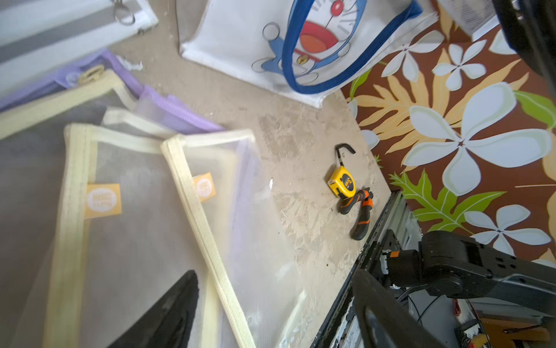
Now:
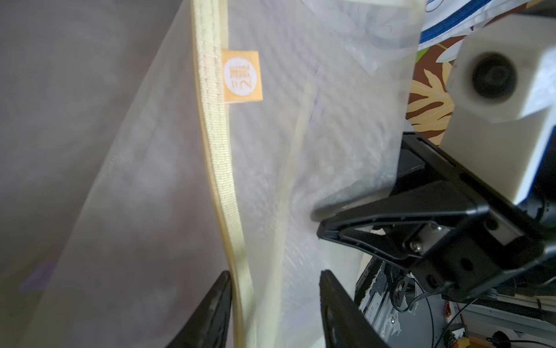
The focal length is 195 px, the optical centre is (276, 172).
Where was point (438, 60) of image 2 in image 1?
[382, 76]
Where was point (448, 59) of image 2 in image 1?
[391, 72]
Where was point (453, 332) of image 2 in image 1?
[466, 332]
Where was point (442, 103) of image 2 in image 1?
[397, 111]
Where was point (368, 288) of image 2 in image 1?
[344, 314]
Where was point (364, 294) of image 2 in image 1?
[339, 322]
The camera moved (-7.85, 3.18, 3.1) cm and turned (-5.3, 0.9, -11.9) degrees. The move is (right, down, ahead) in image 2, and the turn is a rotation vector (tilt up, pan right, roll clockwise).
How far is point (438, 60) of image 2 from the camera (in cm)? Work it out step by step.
Match in image 1: (382, 76)
Lens distortion: small, but non-square pixels can throw off triangulation
Depth by eye ≈ 52.6 cm
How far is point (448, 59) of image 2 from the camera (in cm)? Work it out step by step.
Match in image 1: (391, 72)
Lens distortion: small, but non-square pixels can throw off triangulation
Depth by eye ≈ 51.1 cm
